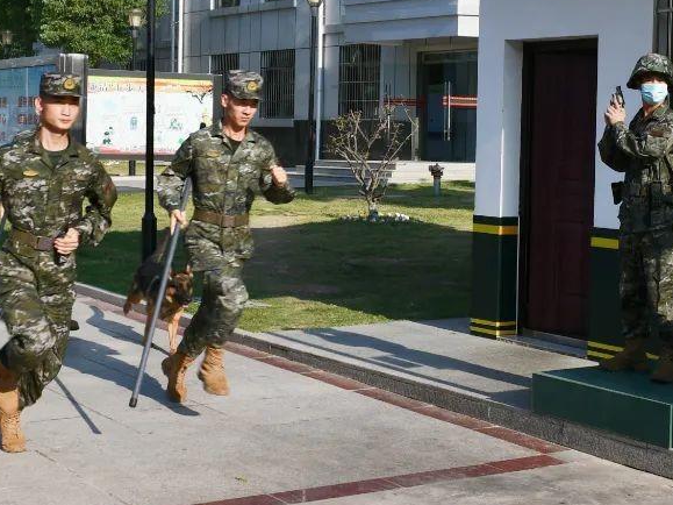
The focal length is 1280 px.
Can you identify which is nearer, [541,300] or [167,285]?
[167,285]

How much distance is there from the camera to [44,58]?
67.2 feet

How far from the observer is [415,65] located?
3885cm

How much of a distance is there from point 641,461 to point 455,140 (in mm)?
32445

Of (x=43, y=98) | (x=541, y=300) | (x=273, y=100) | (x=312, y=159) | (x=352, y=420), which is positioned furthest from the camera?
(x=273, y=100)

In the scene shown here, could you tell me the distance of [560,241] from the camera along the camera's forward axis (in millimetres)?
10464

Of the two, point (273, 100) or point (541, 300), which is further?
point (273, 100)

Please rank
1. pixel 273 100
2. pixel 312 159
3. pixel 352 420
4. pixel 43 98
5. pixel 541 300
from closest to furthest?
pixel 43 98, pixel 352 420, pixel 541 300, pixel 312 159, pixel 273 100

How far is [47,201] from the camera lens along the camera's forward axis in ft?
22.4

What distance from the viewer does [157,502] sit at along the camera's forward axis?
20.5 ft

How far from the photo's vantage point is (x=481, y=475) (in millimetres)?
7010

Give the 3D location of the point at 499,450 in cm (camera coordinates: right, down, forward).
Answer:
(93, 114, 753)

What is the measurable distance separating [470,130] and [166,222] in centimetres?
2089

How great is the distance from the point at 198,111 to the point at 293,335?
43.9 feet

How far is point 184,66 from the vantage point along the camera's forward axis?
46448mm

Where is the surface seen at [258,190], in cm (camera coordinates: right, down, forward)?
(-50, -40, 819)

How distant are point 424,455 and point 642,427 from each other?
1.21 metres

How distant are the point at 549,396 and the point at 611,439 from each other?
0.56 m

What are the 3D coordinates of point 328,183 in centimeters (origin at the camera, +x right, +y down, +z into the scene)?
(-21, -176, 3256)

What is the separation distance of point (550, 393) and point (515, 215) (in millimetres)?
2947

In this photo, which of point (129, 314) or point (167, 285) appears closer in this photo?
point (167, 285)

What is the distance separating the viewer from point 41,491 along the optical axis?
20.8ft

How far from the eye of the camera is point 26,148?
690cm
